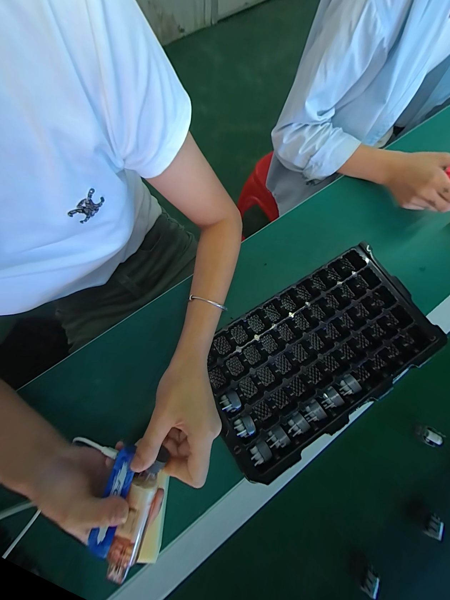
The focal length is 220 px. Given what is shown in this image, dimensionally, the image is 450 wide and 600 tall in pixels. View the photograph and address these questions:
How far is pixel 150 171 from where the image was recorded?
0.749 ft

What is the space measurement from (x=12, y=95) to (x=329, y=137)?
1.514 feet

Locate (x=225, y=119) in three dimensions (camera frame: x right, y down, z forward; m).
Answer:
(0.001, -1.127, 1.354)

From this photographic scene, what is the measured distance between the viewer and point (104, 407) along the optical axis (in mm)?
303

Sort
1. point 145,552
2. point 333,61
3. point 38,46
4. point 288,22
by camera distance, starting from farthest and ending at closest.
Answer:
point 288,22, point 333,61, point 145,552, point 38,46

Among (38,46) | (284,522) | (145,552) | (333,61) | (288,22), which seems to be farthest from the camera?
(288,22)

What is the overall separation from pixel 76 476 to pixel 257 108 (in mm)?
1796

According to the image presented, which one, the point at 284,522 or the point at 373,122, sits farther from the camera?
the point at 284,522

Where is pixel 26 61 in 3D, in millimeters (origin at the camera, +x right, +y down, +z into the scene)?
(-110, -132, 120)

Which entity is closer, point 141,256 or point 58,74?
point 58,74

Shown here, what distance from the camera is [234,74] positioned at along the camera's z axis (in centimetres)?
142.1

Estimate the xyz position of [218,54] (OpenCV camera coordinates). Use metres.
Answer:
(-0.048, -1.675, 1.481)

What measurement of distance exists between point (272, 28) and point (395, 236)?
222.1cm

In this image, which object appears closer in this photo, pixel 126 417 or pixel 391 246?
pixel 126 417

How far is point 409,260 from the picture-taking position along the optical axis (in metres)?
0.400

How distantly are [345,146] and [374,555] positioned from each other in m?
0.661

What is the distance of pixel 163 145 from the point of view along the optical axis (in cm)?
20.4

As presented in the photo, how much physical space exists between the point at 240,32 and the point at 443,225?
2.197 metres

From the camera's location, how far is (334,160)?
427 millimetres

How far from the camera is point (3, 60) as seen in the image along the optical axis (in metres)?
0.116

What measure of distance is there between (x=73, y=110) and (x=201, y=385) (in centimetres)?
24.7

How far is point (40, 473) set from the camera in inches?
8.80

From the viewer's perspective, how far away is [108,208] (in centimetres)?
22.7
